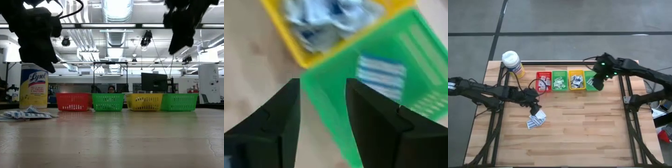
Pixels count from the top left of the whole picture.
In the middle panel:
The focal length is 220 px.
[request] Estimate how far the outer green bin at 416,60 sits to the left or right of the gripper tips. Answer in m. No need to be exact.
[reply] Right: 0.13 meters.
[request] Camera view: the blue-striped packet at 381,77 left or right of the gripper?
[reply] Right.
[request] In the approach direction, what's the distance between the fingertips and the outer green bin at 416,60, in m? No need to be exact.
[reply] Around 0.16 meters.
